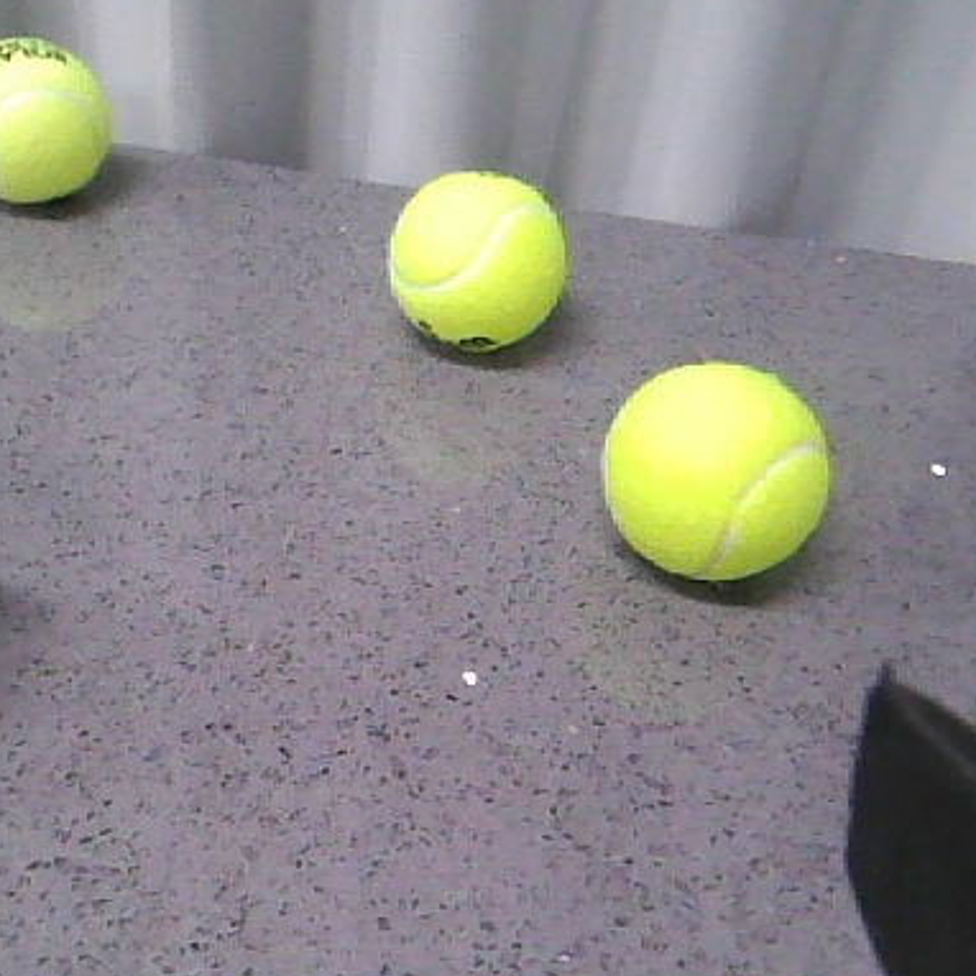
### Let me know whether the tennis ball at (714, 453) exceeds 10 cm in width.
No.

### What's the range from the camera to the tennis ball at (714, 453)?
Roughly 35.9 cm.

